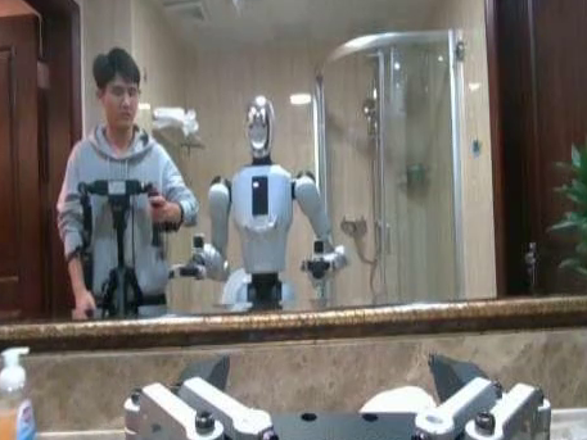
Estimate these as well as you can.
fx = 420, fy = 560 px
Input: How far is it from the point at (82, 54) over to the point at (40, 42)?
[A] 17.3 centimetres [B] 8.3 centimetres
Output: A
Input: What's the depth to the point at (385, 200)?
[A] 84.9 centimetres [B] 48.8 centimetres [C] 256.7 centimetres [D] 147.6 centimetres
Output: C
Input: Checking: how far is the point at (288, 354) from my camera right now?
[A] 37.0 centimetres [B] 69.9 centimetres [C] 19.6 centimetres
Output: B
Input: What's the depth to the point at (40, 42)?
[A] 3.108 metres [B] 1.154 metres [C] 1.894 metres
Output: C
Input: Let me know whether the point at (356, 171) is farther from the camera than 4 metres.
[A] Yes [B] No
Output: B
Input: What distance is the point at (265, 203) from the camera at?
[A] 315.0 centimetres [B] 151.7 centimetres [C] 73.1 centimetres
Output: B
